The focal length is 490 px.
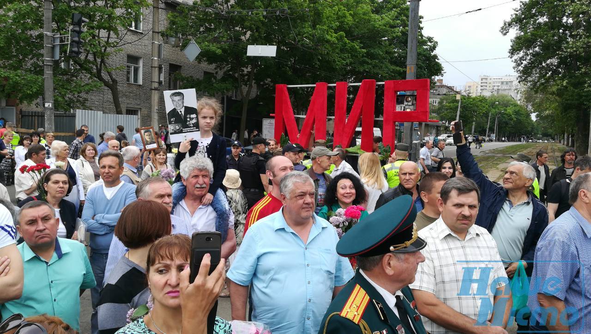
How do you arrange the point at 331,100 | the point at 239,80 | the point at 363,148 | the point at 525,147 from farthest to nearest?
the point at 525,147, the point at 331,100, the point at 239,80, the point at 363,148

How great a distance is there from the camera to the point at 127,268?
3.06m

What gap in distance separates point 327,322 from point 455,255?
1391 mm

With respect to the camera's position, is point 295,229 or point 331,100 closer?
point 295,229

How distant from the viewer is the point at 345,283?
11.4ft

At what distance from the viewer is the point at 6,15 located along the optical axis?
61.9 ft

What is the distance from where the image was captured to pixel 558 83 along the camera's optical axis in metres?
33.1

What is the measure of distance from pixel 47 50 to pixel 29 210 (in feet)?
38.6

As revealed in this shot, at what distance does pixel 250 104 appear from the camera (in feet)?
112

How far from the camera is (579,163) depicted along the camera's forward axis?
7.16 metres

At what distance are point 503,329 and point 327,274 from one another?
4.11 ft

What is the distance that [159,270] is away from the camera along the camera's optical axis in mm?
2371

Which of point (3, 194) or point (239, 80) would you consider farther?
point (239, 80)

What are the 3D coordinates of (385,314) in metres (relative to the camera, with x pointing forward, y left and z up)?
(2.36, -0.43, -0.71)

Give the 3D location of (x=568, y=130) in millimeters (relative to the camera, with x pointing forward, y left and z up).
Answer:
(55062, -30845, 4067)

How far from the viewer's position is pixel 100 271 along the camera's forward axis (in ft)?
16.1

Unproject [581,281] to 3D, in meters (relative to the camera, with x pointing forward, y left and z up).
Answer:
(3.27, -1.92, -0.77)

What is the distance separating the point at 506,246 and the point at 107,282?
358cm

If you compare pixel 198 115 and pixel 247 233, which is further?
pixel 198 115

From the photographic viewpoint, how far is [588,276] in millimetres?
3258

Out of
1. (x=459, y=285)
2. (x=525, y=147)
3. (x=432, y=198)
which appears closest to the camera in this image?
(x=459, y=285)

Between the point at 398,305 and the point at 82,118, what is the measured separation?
20.8m

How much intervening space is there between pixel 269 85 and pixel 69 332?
104ft
